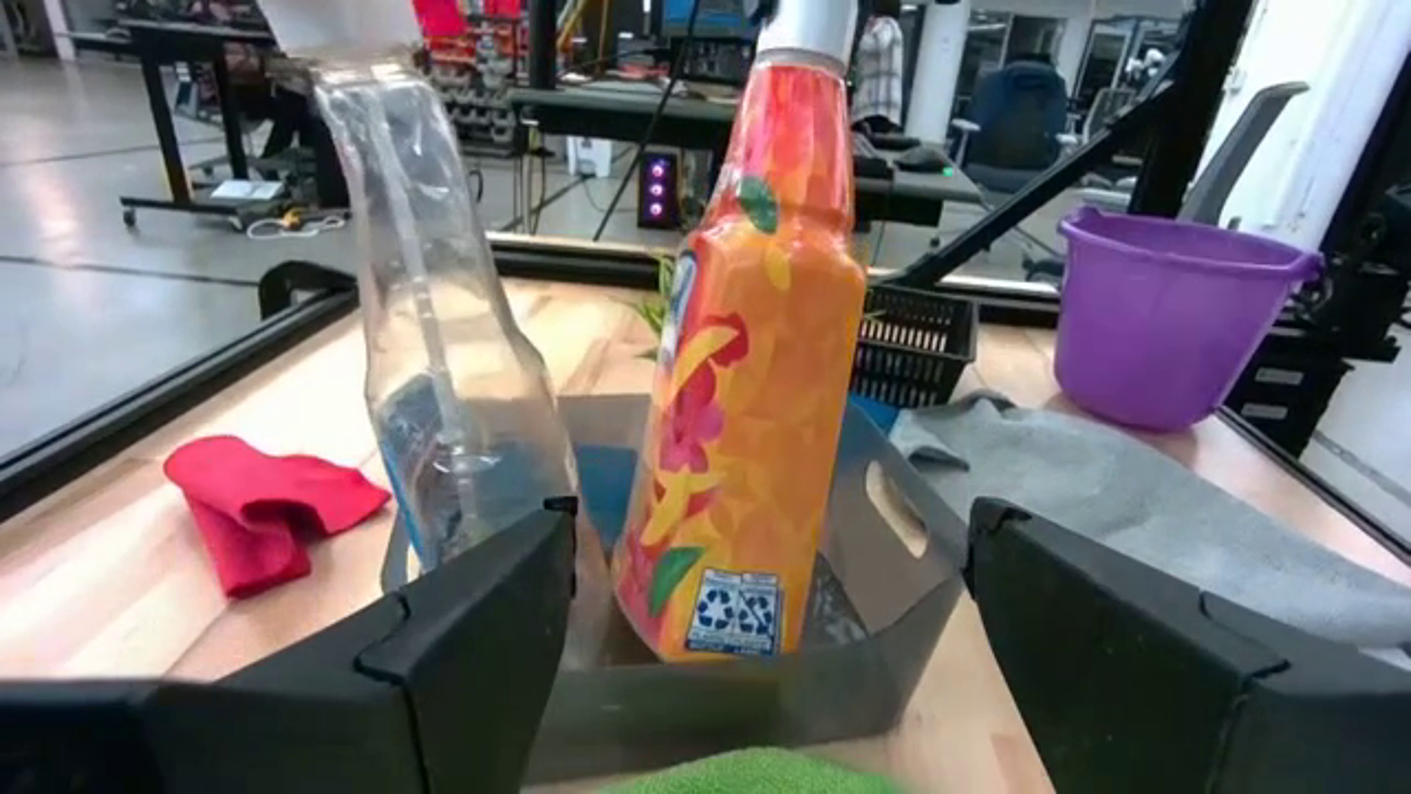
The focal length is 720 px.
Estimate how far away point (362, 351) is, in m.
0.55
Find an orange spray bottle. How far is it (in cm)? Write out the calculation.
Position in the image: (739, 387)
Edge pixels: (668, 310), (853, 350)
Size in pixels = sqrt((853 - 668)**2 + (350 - 310)**2) = 189 px
Physical size ~ 5.5 cm
Depth = focal length * physical size / size in pixels = 720 * 5.5 / 189 = 21.0 cm
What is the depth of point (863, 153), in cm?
118.3
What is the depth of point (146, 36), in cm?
338.0
